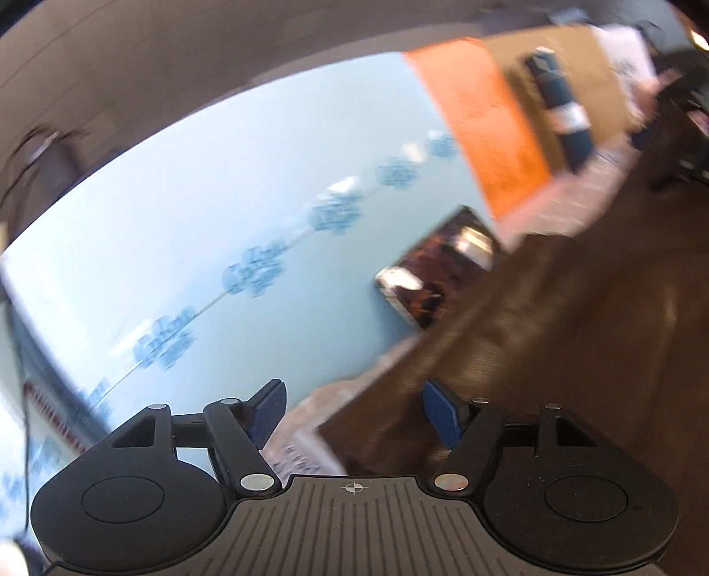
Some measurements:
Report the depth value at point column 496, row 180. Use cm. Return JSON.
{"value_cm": 44.7}
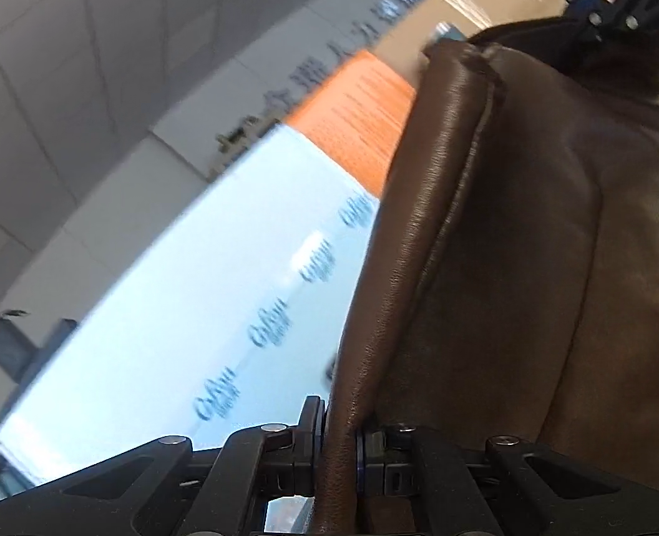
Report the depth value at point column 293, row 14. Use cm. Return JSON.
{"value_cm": 449.8}
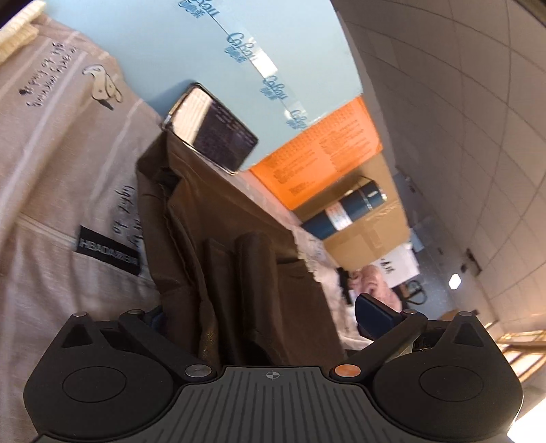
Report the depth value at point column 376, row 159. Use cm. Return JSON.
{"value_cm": 57.4}
